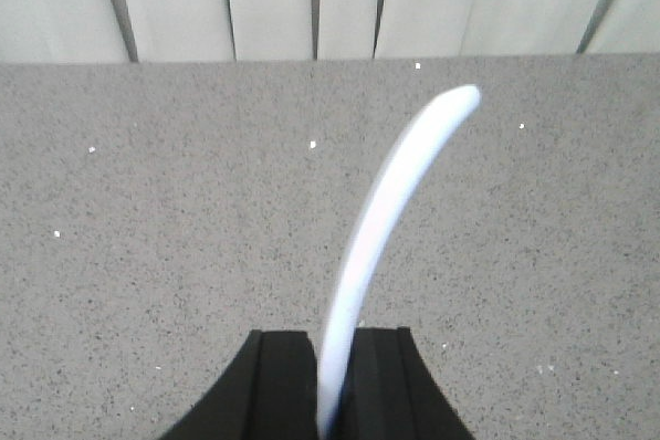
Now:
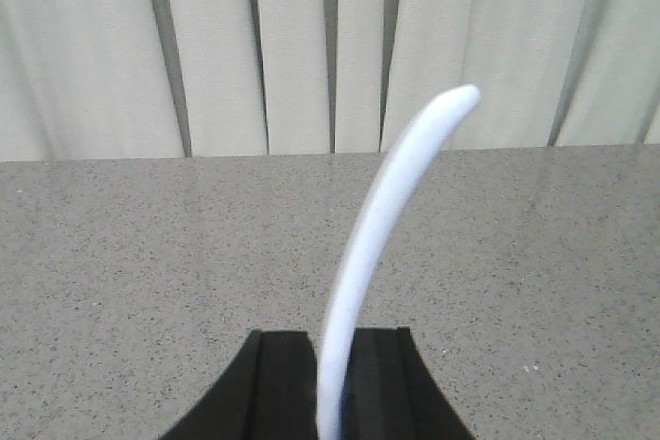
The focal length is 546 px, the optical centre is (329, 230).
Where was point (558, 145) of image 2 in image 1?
[590, 52]
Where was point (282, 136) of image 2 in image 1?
[251, 35]
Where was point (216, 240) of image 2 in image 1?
[169, 187]
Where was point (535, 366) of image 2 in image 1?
[550, 366]
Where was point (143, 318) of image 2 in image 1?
[78, 301]
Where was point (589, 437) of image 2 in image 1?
out of view
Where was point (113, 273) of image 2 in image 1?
[39, 235]
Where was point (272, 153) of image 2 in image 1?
[239, 57]
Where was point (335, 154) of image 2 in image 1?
[318, 61]
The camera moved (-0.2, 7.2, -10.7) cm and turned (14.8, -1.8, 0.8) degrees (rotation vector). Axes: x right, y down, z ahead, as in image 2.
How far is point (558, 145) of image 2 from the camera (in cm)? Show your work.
Same point in image 1: (590, 52)
Lens distortion: small
Without the rotation = (590, 52) rotated by (-14.8, 1.8, -0.8) degrees = (597, 194)
Shift in y = 194 - 145 = 49 px
Pixels from centre = 194 - 230 = -36 px
Depth = (focal length × move down - pixels from centre × move ahead) / shift = (546 × 7.2 - (-36) × (-10.7)) / 49 = (3931.2 - 385.2) / 49 = 3546 / 49 = 72.4 cm
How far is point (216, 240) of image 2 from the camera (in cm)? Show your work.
Same point in image 1: (169, 187)
Lens distortion: small
Without the rotation = (169, 187) rotated by (-14.8, 1.8, -0.8) degrees = (186, 331)
Shift in y = 331 - 240 = 91 px
Pixels from centre = 331 - 230 = 101 px
Depth = (focal length × move down - pixels from centre × move ahead) / shift = (546 × 7.2 - 101 × (-10.7)) / 91 = (3931.2 - (-1080.7)) / 91 = 5011.9 / 91 = 55.1 cm
